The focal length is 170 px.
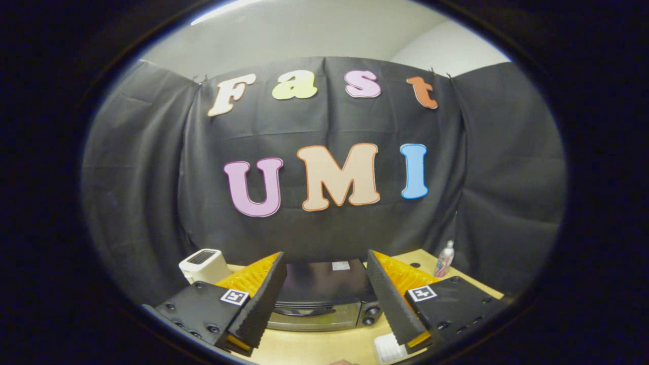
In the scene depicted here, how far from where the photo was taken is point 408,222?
76.6 cm

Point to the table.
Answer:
(324, 347)

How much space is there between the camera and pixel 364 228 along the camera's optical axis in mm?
746

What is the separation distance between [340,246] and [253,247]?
17.14 inches

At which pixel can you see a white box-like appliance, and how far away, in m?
(204,264), 0.414 m

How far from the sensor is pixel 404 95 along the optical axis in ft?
2.308

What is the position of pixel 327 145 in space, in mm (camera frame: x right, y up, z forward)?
(-5, 215, 693)

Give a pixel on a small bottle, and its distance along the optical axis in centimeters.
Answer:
(444,258), 47.8 centimeters

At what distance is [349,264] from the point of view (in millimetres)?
446

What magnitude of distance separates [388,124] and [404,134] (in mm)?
100

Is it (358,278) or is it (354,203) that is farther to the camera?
(354,203)

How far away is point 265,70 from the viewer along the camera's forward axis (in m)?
0.643

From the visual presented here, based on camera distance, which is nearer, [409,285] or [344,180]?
[409,285]

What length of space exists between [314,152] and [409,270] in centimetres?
64.7

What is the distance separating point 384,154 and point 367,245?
50.7cm

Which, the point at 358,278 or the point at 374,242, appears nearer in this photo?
the point at 358,278

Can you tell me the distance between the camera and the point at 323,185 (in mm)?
706

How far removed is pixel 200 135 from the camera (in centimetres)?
65.1

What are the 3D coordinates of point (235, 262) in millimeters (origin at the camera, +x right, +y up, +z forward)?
(-515, -466, 727)

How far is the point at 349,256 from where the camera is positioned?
75.6cm
